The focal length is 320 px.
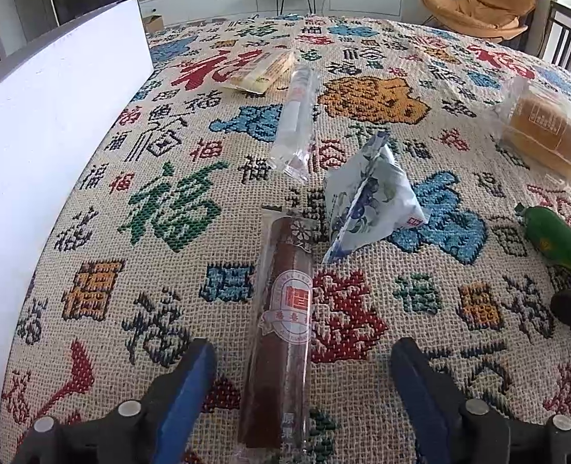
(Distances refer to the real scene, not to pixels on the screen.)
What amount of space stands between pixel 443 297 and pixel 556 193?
0.145 metres

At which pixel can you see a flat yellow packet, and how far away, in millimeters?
(263, 70), 249 millimeters

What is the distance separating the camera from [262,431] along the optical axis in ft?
0.285

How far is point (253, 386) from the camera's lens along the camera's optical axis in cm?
9.6

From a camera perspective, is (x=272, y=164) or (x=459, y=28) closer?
(x=272, y=164)

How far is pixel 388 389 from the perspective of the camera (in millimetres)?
104

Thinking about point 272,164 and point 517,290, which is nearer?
point 517,290

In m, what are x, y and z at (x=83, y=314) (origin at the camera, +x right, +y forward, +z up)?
(-0.101, 0.131, -0.038)

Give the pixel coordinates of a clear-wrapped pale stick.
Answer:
[295,116]

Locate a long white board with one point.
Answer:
(12,175)

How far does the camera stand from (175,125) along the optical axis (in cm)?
22.9

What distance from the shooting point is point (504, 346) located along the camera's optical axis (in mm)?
108

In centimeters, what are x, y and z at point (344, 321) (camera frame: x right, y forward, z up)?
(2.4, 12.4, -3.6)

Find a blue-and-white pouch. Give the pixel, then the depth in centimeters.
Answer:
(369, 199), 12.8 centimeters

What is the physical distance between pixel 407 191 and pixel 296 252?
54 millimetres

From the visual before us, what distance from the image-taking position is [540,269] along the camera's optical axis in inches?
5.15

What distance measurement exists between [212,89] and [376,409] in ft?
0.894

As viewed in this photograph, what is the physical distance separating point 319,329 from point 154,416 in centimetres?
7.4

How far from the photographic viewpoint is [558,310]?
0.111 meters

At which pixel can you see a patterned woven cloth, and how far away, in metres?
[400, 61], 0.298 metres

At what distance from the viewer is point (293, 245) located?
0.127 meters

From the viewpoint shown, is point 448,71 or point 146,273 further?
point 448,71
